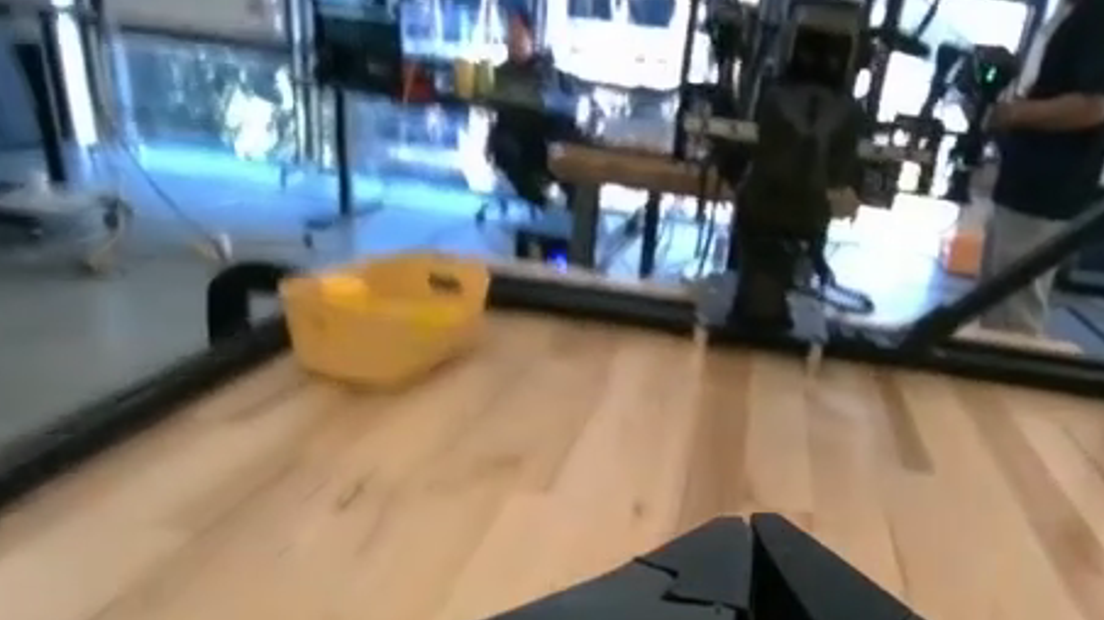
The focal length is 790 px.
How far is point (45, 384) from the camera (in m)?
2.356
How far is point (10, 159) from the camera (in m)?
3.575
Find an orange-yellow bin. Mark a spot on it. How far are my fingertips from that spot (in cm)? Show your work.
Where the fingertips would meet: at (745, 552), depth: about 11.0 cm
Orange-yellow bin: at (384, 316), depth: about 55.1 cm
Ahead = object depth - fingertip depth = 55.1 - 11.0 = 44.1 cm
Right of the fingertips: about -21.1 cm
Down from the fingertips: about -8.7 cm
Total distance = sqrt(ahead^2 + right^2 + down^2) = sqrt(44.1^2 + (-21.1)^2 + (-8.7)^2) = 49.7 cm
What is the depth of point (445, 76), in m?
4.191
